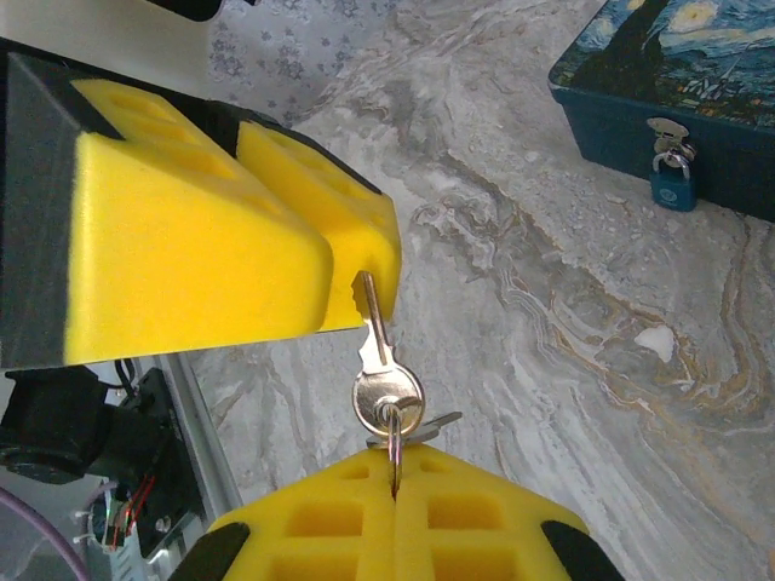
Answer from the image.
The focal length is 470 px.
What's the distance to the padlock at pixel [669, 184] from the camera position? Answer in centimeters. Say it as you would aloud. Twenty-eight centimetres.
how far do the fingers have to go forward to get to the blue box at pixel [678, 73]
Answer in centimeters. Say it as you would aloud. Twenty centimetres.
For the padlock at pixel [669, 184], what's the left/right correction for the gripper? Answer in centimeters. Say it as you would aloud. Right seventeen centimetres.
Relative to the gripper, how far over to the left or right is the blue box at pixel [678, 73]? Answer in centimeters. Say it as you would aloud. Right fifteen centimetres.
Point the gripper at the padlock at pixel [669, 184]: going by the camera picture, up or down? Up.
